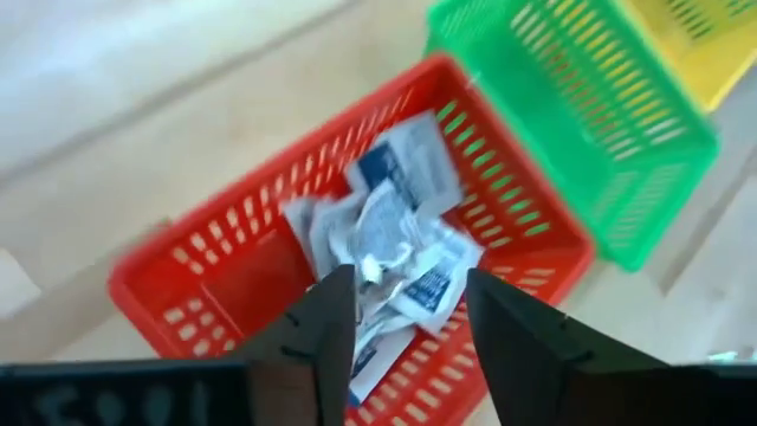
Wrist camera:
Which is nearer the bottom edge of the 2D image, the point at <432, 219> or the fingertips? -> The fingertips.
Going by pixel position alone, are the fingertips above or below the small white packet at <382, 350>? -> Above.
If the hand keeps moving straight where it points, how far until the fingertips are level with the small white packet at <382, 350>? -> 4.8 centimetres.
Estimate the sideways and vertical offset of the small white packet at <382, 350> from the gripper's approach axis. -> 1.0 centimetres to the left, then 6.3 centimetres down.
